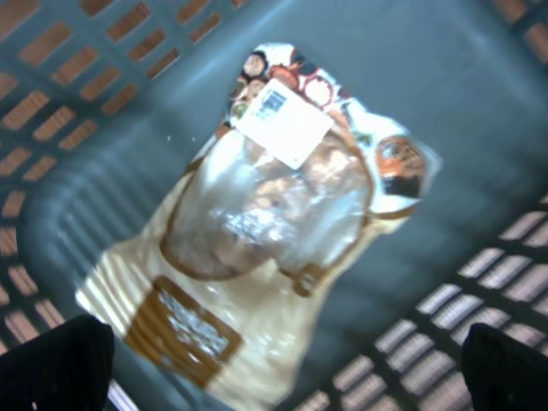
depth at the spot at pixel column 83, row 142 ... 255 mm.
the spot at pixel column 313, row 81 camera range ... 240 mm.
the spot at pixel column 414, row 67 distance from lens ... 263 mm.
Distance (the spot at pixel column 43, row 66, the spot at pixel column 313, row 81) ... 150 mm.
